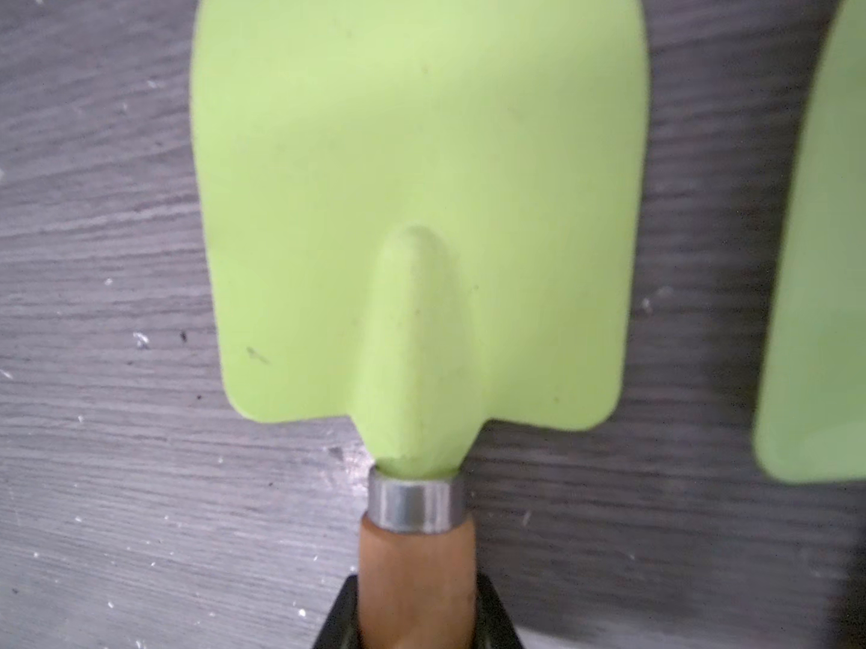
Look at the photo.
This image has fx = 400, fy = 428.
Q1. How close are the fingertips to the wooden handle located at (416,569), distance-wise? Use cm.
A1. about 3.0 centimetres

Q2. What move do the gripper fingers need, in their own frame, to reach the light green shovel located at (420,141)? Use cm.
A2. left: 0.1 centimetres, up: 8.9 centimetres and forward: 1.2 centimetres

